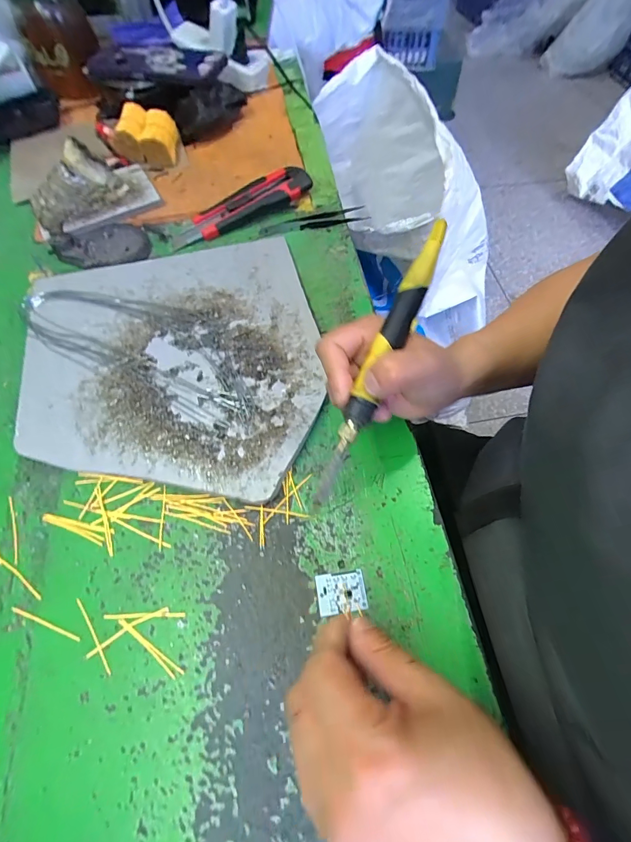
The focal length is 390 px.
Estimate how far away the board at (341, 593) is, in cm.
26.1
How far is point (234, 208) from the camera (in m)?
0.423
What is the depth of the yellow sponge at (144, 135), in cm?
47.2
